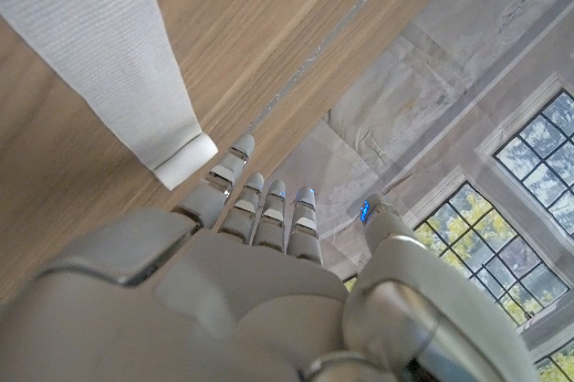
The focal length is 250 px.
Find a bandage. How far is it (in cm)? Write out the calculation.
Position in the image: (105, 51)
Opposite edges: (73, 89), (158, 8)
Size in pixels = √((158 − 73)² + (89 − 8)²) = 117 px
Real size ≈ 5.4 cm
Distance from the camera = focal length × real size / size in pixels = 250 × 5.4 / 117 = 11.5 cm
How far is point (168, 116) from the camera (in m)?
0.177
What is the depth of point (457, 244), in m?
0.488
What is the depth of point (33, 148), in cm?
12.2
